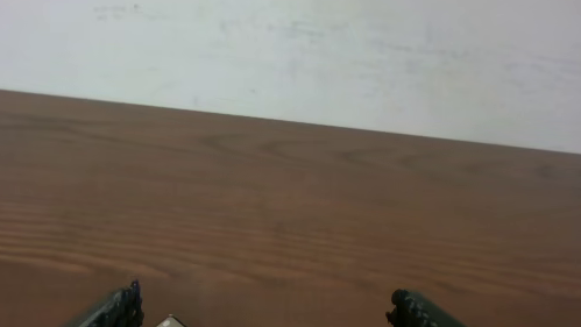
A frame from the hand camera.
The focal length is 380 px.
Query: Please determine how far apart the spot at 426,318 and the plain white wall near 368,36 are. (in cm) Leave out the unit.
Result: 55.6
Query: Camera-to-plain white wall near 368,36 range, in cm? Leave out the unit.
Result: 57.9
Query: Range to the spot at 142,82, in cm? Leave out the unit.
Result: 57.3
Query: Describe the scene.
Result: A brown surface with a wood-grain pattern fills most of the view, with a plain whitish area above it. Two dark gripper fingertips show at the bottom edge, and a small pale object is partly visible near the left one.
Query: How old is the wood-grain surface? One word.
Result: Unknown
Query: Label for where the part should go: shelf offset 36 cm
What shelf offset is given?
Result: The given shelf offset is 36 cm.
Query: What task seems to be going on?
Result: Unclear, perhaps reaching for a small object
